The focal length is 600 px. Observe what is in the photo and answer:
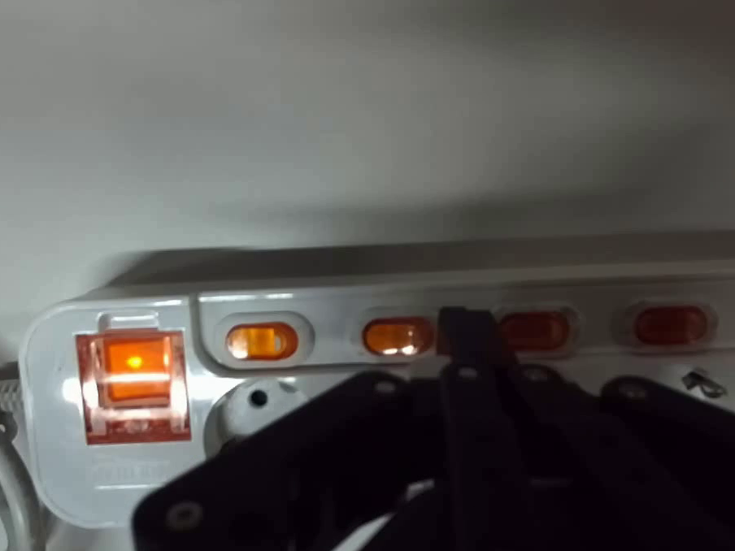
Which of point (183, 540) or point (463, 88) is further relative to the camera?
point (463, 88)

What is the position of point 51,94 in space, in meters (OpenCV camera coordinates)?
(-0.106, -0.060, 0.200)

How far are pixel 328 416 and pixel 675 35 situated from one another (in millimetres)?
176

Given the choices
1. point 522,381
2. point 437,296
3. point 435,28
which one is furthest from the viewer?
point 435,28

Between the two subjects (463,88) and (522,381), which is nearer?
(522,381)

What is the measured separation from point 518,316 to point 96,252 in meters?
0.143

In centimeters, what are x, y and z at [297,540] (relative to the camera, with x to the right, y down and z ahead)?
(-1.1, 4.2, 9.4)

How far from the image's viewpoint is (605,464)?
0.092 m

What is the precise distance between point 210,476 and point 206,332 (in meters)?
0.089

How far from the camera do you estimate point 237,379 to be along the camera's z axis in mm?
178

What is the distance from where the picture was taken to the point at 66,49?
19.8cm

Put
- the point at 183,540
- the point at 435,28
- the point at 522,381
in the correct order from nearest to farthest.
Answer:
1. the point at 183,540
2. the point at 522,381
3. the point at 435,28

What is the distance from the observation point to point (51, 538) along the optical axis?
218mm

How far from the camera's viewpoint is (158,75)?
0.199m

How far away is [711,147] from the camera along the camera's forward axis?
203 millimetres

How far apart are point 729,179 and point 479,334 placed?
4.72 inches

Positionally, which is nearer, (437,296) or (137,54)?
(437,296)

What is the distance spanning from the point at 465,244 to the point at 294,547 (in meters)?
0.134

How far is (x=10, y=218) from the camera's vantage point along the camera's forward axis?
205 mm

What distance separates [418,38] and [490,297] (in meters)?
0.091

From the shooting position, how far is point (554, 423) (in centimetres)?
10.5

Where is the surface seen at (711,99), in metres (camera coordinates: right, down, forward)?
(0.115, -0.059, 0.201)

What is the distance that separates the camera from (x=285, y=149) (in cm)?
20.2
